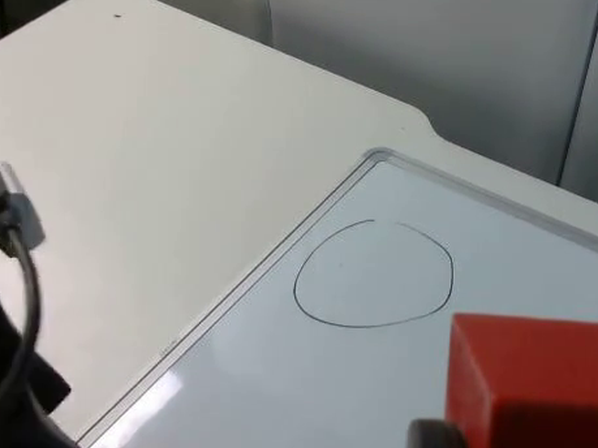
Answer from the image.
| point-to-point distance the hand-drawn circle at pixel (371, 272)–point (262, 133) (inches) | 9.0 |
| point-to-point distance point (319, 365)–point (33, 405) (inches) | 11.5 |
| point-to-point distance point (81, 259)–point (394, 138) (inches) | 12.9 |
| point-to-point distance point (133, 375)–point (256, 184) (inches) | 9.3 |
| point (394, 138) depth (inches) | 31.8 |
